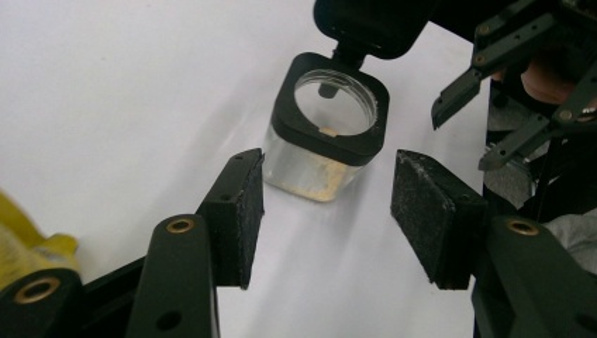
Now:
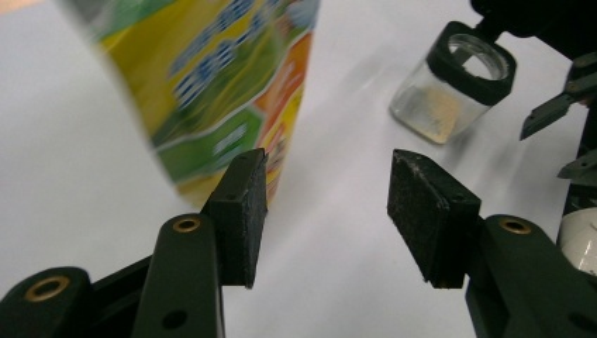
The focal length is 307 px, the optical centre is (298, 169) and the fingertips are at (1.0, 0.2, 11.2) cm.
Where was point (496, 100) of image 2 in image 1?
[367, 159]
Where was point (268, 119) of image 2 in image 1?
out of view
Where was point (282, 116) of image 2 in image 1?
out of view
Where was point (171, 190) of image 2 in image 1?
out of view
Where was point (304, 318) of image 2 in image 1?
out of view
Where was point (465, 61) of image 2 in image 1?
[333, 96]
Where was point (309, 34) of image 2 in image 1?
out of view
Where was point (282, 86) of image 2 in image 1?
out of view
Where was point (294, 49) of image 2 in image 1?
out of view
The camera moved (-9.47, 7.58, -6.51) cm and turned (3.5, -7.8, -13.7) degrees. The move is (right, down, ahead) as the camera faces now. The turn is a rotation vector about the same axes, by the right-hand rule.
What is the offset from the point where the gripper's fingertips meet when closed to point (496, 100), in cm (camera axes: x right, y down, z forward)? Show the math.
In image 1: (367, 159)
Lens distortion: small
Without the rotation = (367, 159) rotated by (-3.5, 7.8, 13.7) degrees = (410, 200)
Parallax in y = 200 − 100 = 100 px
Pixels from centre = 200 − 169 = 31 px
Depth = (focal length × move down − pixels from centre × move ahead) / parallax = (307 × 7.58 − 31 × (-6.51)) / 100 = (2327.06 − (-201.81)) / 100 = 2528.87 / 100 = 25.3 cm
Right of the camera ≈ 16.5 cm
Down from the camera ≈ -5.7 cm
From the fingertips = (right, down, depth) − fingertips = (16.5, -5.7, 25.3) − (1.0, 0.2, 11.2) = (15.5, -5.9, 14.1) cm
Between the fingers? no
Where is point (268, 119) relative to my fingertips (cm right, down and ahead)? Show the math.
In image 1: out of view, so can't triangulate
Depth by eye ≈ 14.8 cm
Right of the camera = (x − centre x) × depth / focal length = (268 − 298) × 14.8 / 307 = -1.4 cm
Down from the camera = (y − centre y) × depth / focal length = (119 − 169) × 14.8 / 307 = -2.4 cm
From the fingertips = (right, down, depth) − fingertips = (-1.4, -2.4, 14.8) − (1.0, 0.2, 11.2) = (-2.4, -2.6, 3.6) cm
Between the fingers? no
